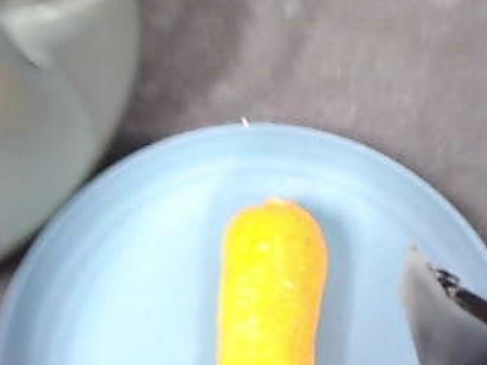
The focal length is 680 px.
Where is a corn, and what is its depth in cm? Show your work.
Location: (268, 341)
Edges: (217, 351), (315, 361)
Size in the image = √((315 - 217)² + (361 - 351)²) = 99 px
Actual size ≈ 3.5 cm
Depth = focal length · actual size / size in the image = 680 · 3.5 / 99 = 24.0 cm
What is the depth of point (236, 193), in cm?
30.2
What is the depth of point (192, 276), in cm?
29.1
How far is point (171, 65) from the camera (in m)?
0.35
